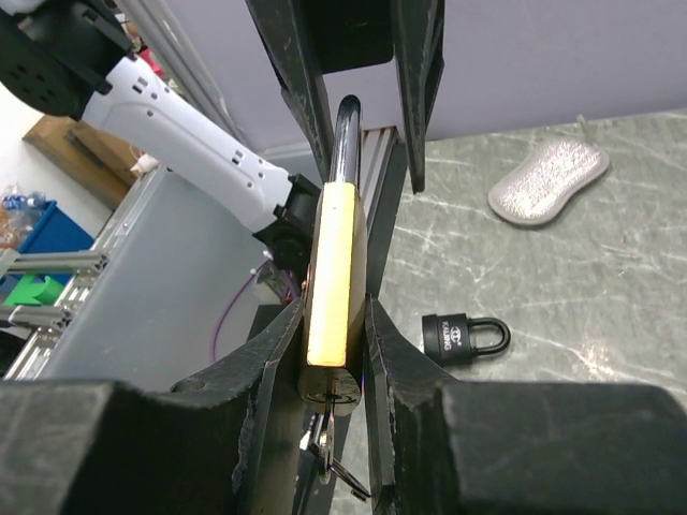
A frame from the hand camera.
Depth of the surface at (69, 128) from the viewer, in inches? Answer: From the lens, the surface at (69, 128) is about 78.8 inches away.
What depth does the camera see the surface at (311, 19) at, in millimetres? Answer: Seen from the camera, the surface at (311, 19) lies at a depth of 184 millimetres.
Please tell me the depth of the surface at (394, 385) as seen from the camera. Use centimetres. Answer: The depth of the surface at (394, 385) is 7.2 centimetres.
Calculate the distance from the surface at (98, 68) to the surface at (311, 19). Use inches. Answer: A string stretched from the surface at (98, 68) to the surface at (311, 19) would measure 10.1 inches.
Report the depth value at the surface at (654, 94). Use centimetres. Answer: Along the camera's viewing axis, the surface at (654, 94) is 55.4 centimetres out.
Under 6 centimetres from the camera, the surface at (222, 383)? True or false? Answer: false
